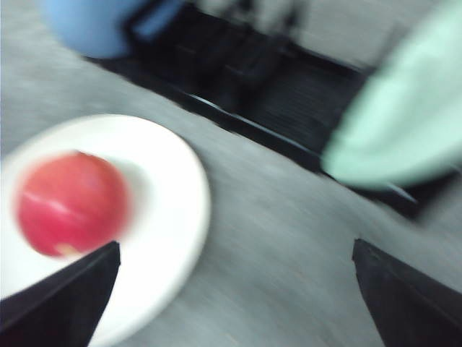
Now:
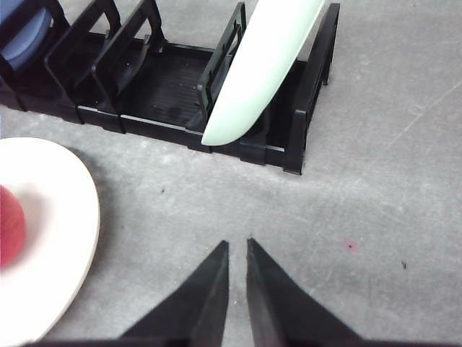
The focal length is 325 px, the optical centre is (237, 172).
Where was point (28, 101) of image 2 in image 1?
[147, 78]
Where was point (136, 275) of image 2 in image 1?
[226, 284]
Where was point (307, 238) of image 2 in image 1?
hidden
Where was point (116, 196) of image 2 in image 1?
[217, 196]
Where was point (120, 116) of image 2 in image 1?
[237, 117]
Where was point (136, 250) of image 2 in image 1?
[229, 259]
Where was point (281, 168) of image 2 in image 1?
[398, 213]
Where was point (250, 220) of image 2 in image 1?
hidden
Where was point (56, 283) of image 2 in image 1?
[152, 272]
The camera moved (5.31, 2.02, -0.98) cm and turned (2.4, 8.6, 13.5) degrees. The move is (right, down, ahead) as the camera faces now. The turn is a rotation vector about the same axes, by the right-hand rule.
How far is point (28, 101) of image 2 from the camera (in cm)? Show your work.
In image 1: (147, 78)
Lens distortion: small
With the camera's turn undone = (147, 78) rotated by (-2.4, -8.6, -13.5) degrees = (74, 118)
Shift in x = 74 - 28 = 46 px
Pixels from centre = 74 - 237 = -163 px
Depth = (focal length * move right - pixels from centre * move ahead) / shift = (325 * 5.31 - (-163) * (-0.98)) / 46 = (1725.75 - 159.74) / 46 = 1566.01 / 46 = 34.0 cm
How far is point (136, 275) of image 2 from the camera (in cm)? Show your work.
In image 1: (226, 284)
Lens distortion: small
With the camera's turn undone = (226, 284) rotated by (-2.4, -8.6, -13.5) degrees = (205, 306)
Shift in x = 205 - 136 = 69 px
Pixels from centre = 205 - 237 = -32 px
Depth = (focal length * move right - pixels from centre * move ahead) / shift = (325 * 5.31 - (-32) * (-0.98)) / 69 = (1725.75 - 31.36) / 69 = 1694.39 / 69 = 24.6 cm
